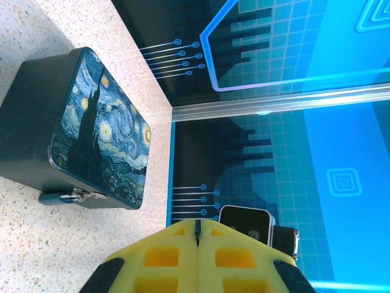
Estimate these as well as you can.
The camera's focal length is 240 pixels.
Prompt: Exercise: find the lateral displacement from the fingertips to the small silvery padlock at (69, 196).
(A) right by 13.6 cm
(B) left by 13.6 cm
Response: (B) left by 13.6 cm

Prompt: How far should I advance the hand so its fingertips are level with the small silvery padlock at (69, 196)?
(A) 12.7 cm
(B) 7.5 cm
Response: (A) 12.7 cm

